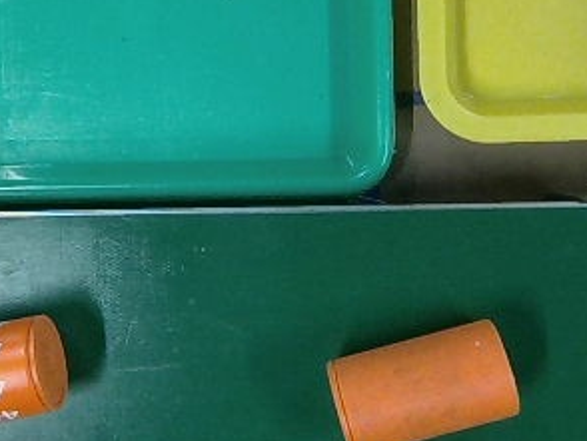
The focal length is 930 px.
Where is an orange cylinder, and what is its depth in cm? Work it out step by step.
Position in the image: (448, 382)
Edge pixels: (338, 411), (509, 364)
Apparent size = sqrt((509 - 338)^2 + (411 - 364)^2) = 177 px
Real size: about 8.3 cm
Distance from the camera = focal length * real size / apparent size = 930 * 8.3 / 177 = 43.6 cm
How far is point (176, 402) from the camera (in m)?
0.460
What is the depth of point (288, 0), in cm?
51.7
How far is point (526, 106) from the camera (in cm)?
50.9
